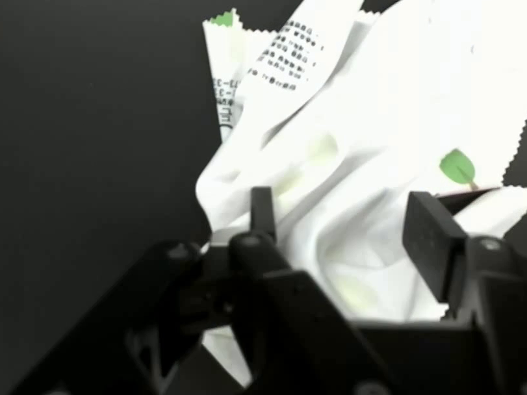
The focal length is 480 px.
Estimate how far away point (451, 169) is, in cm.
20.3
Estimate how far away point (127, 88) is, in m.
0.201
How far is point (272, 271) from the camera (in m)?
0.106
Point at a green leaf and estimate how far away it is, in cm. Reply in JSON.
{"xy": [456, 165], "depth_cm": 20.3}
